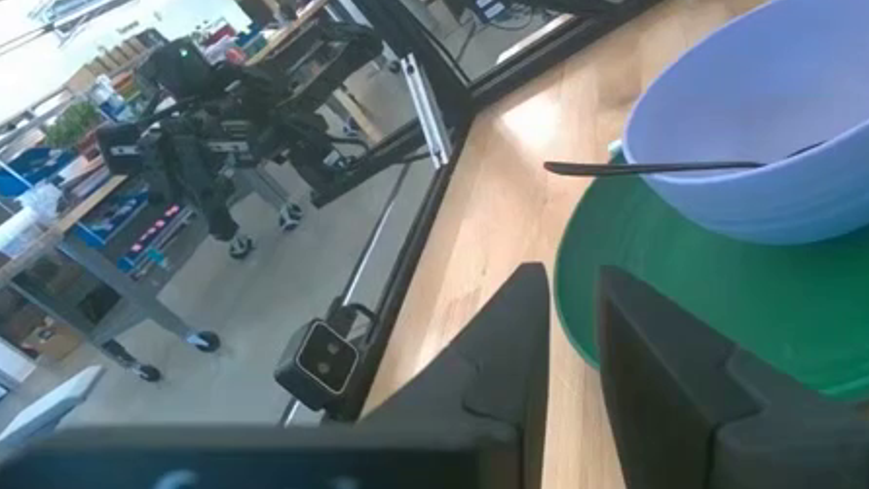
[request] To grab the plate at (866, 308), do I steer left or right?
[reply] Right for the plate at (866, 308).
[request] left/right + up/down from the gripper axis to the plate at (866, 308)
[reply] The gripper should go 13.1 cm right and 7.9 cm down.
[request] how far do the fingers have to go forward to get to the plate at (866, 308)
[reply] Estimated 12.9 cm.
